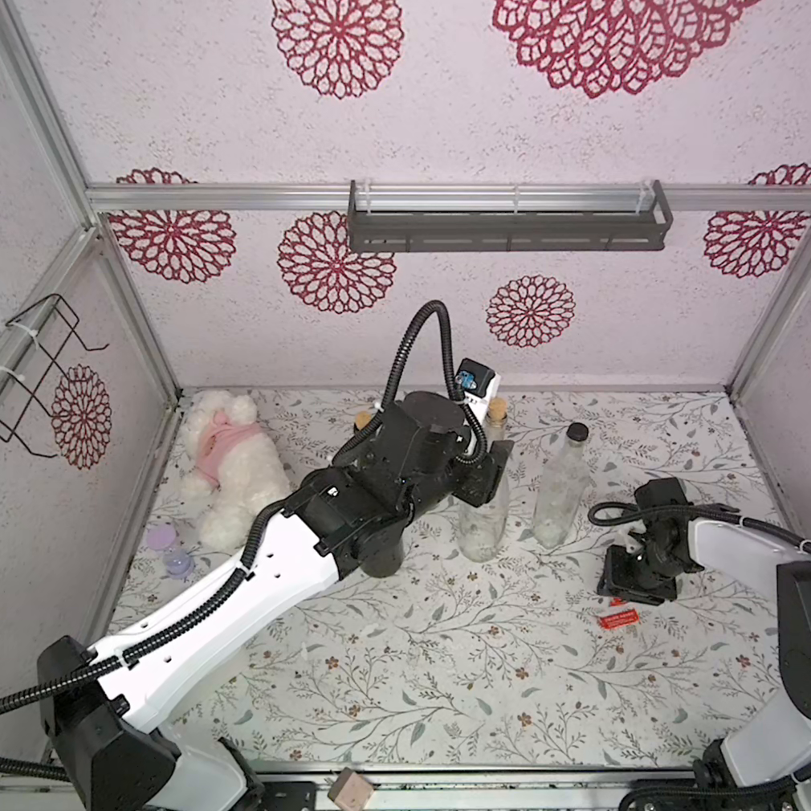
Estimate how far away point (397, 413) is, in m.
0.50
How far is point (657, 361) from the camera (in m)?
1.25
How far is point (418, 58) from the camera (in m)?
0.81
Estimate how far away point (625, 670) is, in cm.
87.4
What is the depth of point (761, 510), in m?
1.06
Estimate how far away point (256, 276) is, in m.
1.08
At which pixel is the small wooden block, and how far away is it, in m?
(352, 792), 0.754 m
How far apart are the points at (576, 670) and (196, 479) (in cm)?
70.3
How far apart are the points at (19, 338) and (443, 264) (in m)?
0.66
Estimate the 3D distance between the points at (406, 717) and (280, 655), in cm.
20.8
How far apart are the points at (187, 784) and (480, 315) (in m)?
0.89
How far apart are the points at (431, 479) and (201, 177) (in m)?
0.68
